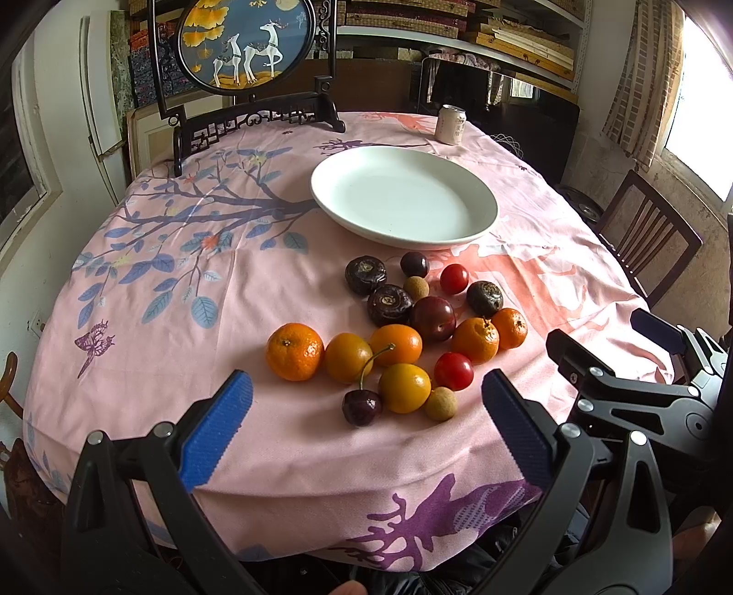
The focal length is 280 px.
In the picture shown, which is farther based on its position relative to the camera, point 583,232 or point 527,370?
point 583,232

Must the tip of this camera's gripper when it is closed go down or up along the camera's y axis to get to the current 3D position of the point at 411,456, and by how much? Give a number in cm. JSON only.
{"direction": "down", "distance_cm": 6.4}

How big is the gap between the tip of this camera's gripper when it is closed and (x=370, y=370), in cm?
8.1

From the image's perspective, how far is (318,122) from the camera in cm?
61.3

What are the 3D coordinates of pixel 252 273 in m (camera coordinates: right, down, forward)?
(-0.117, -0.018, 0.273)

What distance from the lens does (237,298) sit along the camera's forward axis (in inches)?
9.92

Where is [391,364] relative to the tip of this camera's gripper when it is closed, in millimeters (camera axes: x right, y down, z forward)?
(18, 20, 74)

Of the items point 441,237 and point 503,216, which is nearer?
point 441,237

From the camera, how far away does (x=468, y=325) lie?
0.710ft

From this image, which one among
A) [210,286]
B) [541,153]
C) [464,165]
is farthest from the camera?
[541,153]

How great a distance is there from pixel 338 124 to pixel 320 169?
0.296m

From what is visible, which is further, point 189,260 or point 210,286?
point 189,260

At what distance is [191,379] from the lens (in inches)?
7.63

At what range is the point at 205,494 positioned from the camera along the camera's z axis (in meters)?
0.130

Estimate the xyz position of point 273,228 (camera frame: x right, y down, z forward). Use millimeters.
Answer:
(-113, -76, 325)

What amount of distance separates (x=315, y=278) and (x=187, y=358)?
0.146 meters

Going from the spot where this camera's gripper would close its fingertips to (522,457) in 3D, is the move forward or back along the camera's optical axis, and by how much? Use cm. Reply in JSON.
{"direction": "back", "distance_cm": 6.1}

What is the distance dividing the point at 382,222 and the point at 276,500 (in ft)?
0.995

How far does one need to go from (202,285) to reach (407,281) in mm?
209

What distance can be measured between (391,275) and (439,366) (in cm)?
11.4

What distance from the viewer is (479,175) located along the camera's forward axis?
464 millimetres

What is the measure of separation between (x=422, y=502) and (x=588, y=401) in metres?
0.122

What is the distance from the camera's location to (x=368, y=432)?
18.1 cm

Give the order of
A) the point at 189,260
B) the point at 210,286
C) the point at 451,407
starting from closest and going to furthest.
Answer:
the point at 451,407, the point at 210,286, the point at 189,260

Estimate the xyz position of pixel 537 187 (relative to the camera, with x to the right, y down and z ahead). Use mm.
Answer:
(341, -207, 462)

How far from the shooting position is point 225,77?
0.397 metres

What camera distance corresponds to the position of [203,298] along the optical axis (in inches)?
9.76
